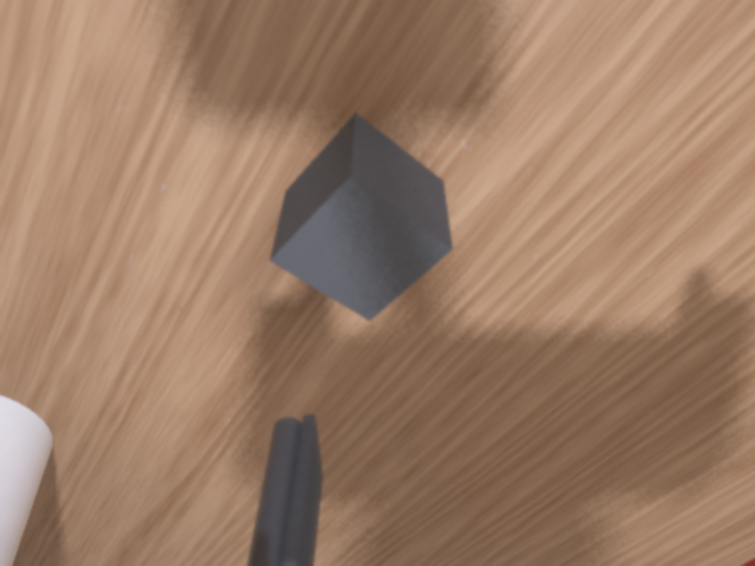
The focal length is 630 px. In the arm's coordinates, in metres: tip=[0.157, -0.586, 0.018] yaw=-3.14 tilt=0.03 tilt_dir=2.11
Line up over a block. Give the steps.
Block: at (362, 220)
Spot straight below the gripper: (520, 150)
Error right in the image ≈ -0.048 m
Error up in the image ≈ -0.001 m
Image right, in the arm's axes = (cos(yaw), sin(yaw)) = (cos(-3.14), sin(-3.14)) = (-1.000, -0.002)
Image up, in the arm's axes = (-sin(yaw), cos(yaw)) = (0.002, -1.000)
Move = error right · image right + error up · image up = -0.048 · (-1.000, -0.002) + (-0.001) · (0.002, -1.000) = (0.048, 0.001) m
Target = tip + move = (0.157, -0.586) + (0.048, 0.001) = (0.205, -0.585) m
Length of the move = √(0.048² + 0.001²) = 0.048 m
Lined up to begin with (within 0.02 m)? 0.048 ≥ 0.02, so no
